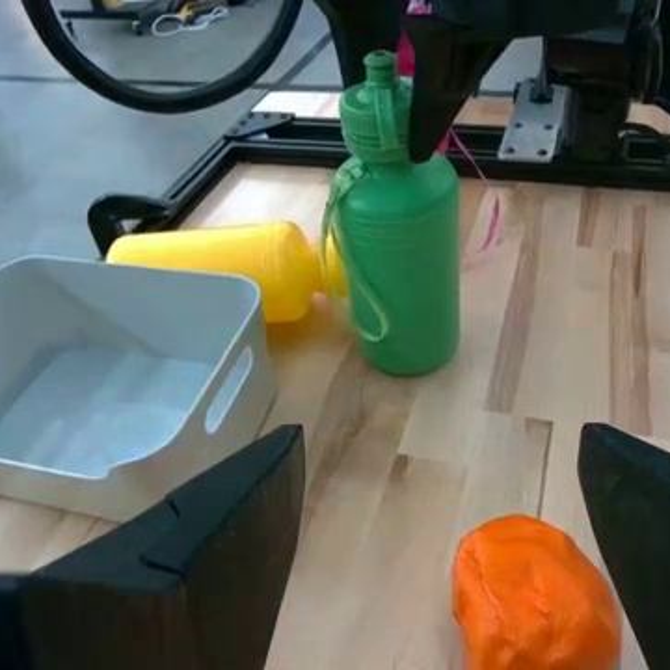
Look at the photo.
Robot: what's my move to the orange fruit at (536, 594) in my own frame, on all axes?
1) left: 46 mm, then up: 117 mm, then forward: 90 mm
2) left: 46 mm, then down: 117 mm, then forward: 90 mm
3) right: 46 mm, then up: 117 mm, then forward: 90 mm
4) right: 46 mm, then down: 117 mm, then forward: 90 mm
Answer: 4) right: 46 mm, then down: 117 mm, then forward: 90 mm
